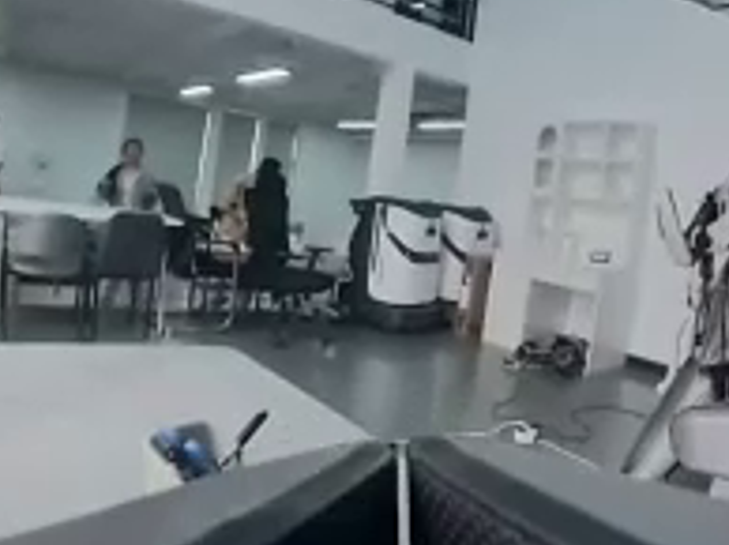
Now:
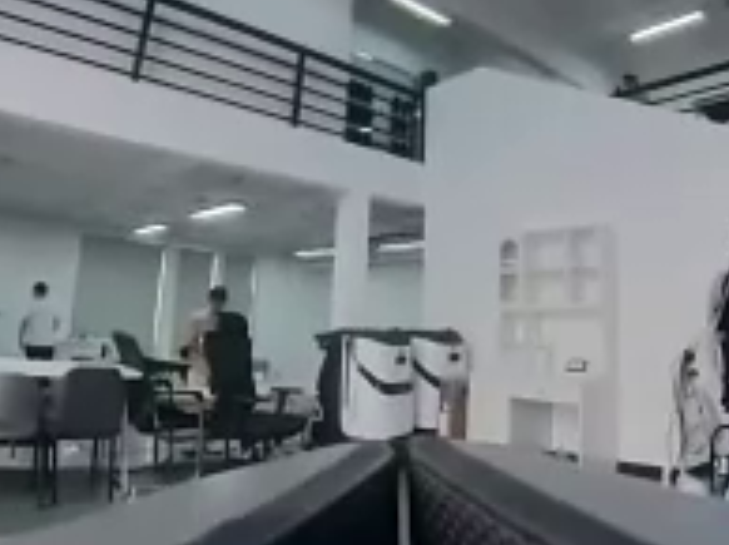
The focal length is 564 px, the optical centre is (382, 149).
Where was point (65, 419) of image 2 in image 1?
[107, 260]
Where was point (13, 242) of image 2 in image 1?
[62, 97]
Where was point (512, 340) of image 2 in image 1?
[541, 225]
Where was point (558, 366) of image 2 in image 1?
[582, 255]
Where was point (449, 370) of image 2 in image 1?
[475, 246]
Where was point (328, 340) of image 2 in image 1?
[363, 205]
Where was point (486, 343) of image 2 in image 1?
[515, 225]
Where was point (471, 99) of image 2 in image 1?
out of view
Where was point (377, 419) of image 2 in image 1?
[402, 285]
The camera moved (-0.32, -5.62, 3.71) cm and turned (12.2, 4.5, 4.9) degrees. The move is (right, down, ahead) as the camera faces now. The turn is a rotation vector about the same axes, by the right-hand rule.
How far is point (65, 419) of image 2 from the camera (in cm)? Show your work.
In image 1: (107, 260)
Lens distortion: too large to triangulate
Depth ~ 255.5 cm
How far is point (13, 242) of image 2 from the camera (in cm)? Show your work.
In image 1: (62, 97)
Lens distortion: too large to triangulate
Depth ~ 625.7 cm
